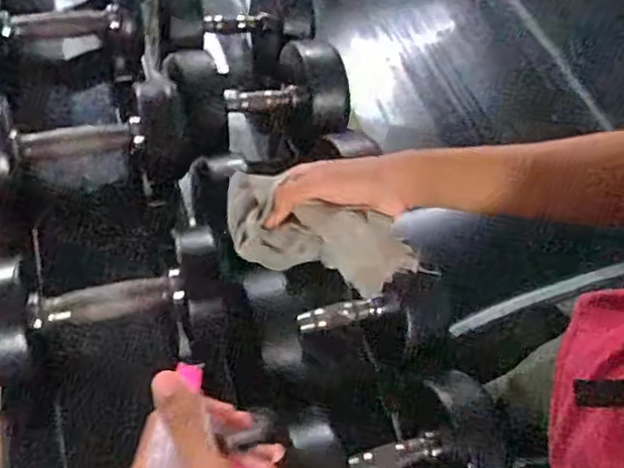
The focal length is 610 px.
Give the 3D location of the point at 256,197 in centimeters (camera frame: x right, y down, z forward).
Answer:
(-4.5, -3.0, 49.0)

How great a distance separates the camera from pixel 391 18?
1962 mm

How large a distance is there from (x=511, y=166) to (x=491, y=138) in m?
1.43

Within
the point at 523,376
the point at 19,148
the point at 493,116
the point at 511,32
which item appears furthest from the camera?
the point at 511,32

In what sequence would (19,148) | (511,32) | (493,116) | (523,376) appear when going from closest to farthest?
(19,148) < (523,376) < (493,116) < (511,32)

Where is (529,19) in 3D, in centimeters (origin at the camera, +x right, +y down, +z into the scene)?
(72.7, -71.6, 203.1)

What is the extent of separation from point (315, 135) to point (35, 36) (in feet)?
1.56

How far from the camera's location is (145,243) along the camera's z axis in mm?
742

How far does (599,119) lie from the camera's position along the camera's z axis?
75.41 inches

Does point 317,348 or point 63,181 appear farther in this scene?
point 317,348

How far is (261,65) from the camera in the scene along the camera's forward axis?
3.986ft

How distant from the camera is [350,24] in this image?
6.582 feet

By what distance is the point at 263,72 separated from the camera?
1221mm

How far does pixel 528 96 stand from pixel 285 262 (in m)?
1.60

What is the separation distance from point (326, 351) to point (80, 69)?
0.51 metres

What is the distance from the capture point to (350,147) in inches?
37.36

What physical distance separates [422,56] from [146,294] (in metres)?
1.51

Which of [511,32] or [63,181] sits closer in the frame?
[63,181]

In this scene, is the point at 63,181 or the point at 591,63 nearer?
the point at 63,181

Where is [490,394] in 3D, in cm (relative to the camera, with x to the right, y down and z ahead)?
(23.4, 21.1, 79.9)

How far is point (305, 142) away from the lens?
1.09 m

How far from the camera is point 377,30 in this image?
6.330 feet

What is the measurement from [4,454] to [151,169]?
34.3cm
